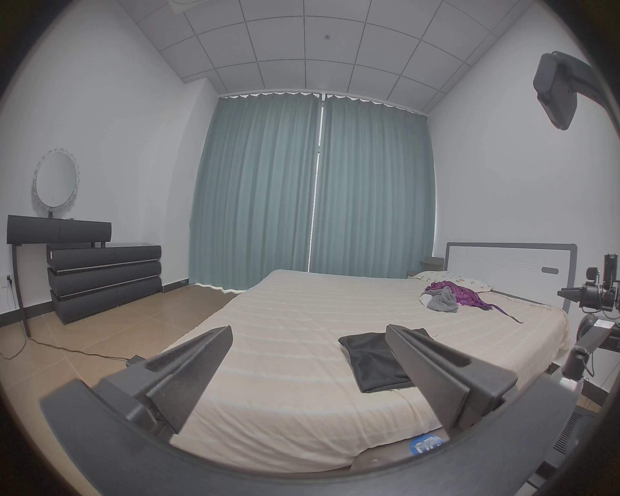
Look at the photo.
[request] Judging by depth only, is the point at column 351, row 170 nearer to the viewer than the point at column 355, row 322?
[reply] no
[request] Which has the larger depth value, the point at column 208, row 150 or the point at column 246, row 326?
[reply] the point at column 208, row 150
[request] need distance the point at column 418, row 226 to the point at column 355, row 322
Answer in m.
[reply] 1.93 meters
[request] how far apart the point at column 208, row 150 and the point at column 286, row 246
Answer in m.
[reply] 1.79 meters
